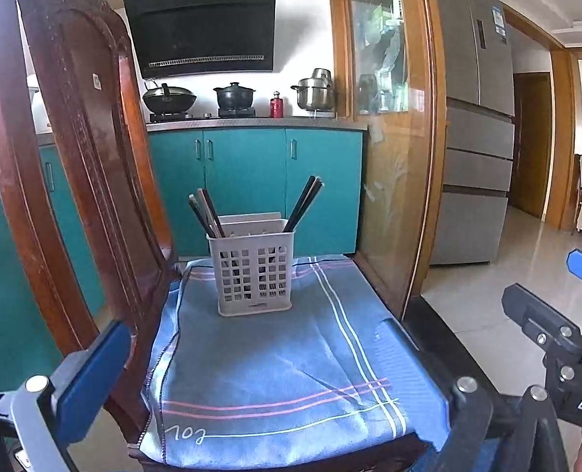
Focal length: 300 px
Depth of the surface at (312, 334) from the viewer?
Around 46.4 cm.
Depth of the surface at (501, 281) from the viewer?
Around 151.5 cm.
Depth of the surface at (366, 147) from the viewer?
Around 154.2 cm.
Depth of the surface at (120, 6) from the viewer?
Around 135.7 cm.
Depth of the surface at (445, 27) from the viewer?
Around 117.1 cm.
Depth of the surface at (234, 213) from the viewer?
Around 154.2 cm.
